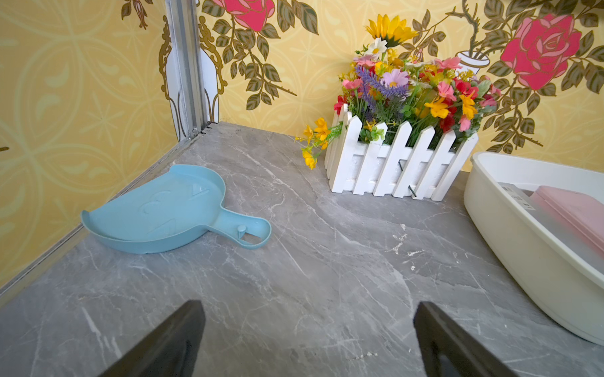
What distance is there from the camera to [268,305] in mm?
212

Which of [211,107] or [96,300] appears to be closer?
[96,300]

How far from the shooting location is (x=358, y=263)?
26.3cm

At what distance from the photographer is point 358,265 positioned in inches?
10.27

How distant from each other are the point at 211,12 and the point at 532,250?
1.948ft

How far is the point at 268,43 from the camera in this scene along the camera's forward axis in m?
0.441

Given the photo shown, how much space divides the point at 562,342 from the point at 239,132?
1.775ft

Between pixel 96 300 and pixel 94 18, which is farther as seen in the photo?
pixel 94 18

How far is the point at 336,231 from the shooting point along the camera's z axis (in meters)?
0.297

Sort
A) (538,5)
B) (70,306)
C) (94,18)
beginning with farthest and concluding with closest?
(538,5) > (94,18) > (70,306)

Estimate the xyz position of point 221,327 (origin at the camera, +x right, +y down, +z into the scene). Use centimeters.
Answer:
(-6.8, 11.1, 19.3)

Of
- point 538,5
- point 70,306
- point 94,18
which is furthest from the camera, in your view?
point 538,5

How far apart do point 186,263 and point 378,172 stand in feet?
0.935

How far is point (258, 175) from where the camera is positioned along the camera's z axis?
1.211ft

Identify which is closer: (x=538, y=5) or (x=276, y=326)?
(x=276, y=326)

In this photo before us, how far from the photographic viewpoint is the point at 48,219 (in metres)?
0.264

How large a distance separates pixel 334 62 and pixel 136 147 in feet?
1.269

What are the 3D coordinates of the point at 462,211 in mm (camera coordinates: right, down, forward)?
(269, 37, 372)

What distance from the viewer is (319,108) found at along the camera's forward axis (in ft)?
1.622

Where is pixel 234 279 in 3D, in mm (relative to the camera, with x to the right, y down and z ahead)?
(-67, 86, 227)

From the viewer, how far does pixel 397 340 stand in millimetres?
204

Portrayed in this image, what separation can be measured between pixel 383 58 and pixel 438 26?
188 millimetres

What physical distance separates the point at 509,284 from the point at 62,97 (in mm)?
563
